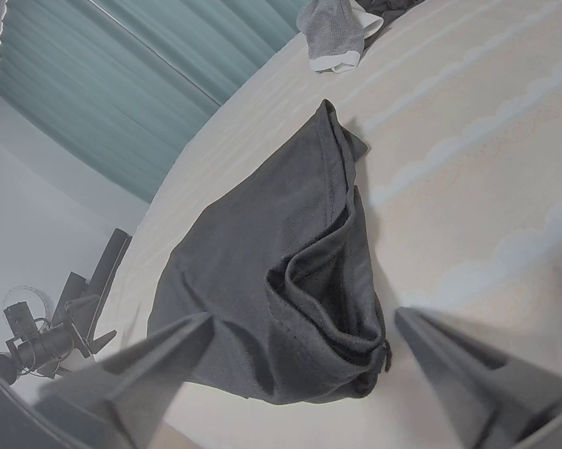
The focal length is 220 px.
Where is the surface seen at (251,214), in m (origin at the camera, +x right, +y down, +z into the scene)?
(-0.030, -0.010, 0.223)

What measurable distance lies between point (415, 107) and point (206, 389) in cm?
28.9

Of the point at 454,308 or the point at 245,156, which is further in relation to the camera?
the point at 245,156

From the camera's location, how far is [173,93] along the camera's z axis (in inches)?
59.04

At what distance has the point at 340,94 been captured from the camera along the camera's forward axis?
24.6cm

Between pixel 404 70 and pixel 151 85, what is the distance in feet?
6.40

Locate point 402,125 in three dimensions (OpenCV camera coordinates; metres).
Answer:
(0.094, -0.076, 0.148)

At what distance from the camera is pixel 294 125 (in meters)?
0.29

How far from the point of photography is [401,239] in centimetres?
11.3

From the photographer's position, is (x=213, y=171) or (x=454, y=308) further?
(x=213, y=171)

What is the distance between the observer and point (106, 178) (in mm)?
2196

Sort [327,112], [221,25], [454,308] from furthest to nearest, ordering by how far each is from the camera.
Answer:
[221,25], [327,112], [454,308]

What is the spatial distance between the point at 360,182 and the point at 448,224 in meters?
0.07

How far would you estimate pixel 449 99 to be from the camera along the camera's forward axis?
0.404ft

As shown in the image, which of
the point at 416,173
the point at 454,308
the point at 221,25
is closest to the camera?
the point at 454,308

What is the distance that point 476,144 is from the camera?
0.10m

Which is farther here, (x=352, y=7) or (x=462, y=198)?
(x=352, y=7)

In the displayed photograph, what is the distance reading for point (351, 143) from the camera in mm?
163

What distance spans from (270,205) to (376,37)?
1.029 ft

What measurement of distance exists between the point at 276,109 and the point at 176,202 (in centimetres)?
40.6

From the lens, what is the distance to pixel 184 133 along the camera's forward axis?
180.2 centimetres

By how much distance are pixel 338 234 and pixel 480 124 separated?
0.377 feet

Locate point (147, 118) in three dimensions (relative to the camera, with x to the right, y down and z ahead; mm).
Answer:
(-1184, -895, 1666)
